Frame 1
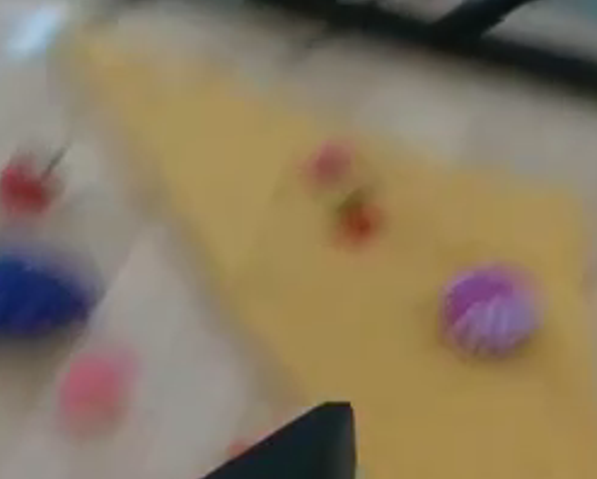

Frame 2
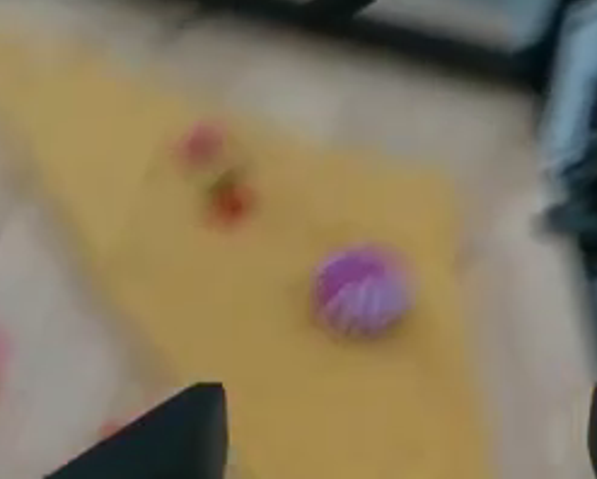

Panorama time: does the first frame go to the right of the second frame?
No.
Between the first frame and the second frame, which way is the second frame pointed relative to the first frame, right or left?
Right.
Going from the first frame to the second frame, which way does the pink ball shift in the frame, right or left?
Left.
